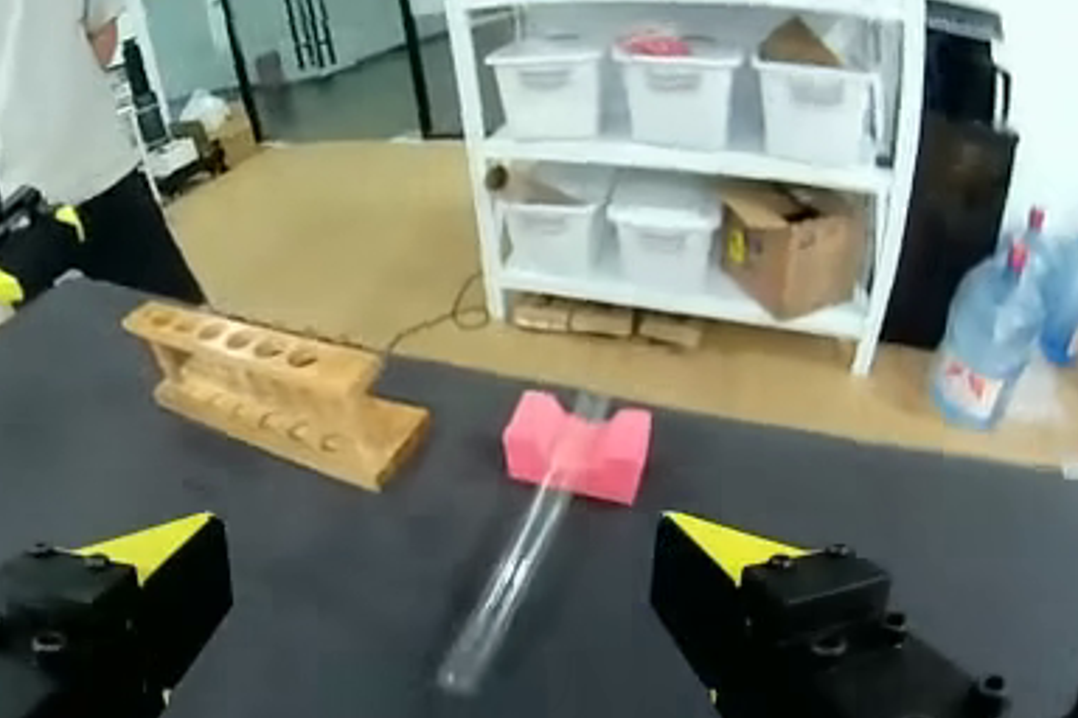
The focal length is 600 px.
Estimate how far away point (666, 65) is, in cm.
121.1
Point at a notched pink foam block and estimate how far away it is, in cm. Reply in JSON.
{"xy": [604, 452], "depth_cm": 32.0}
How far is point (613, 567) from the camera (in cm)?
29.3
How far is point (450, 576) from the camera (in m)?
0.303
